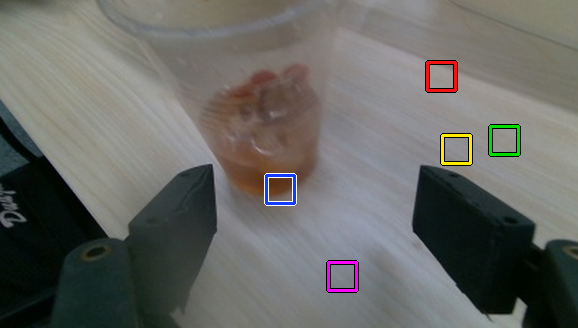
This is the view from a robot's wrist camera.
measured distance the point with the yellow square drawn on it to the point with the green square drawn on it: 26 mm
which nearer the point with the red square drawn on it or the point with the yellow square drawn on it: the point with the yellow square drawn on it
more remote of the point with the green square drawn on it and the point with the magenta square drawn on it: the point with the green square drawn on it
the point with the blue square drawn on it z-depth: 147 mm
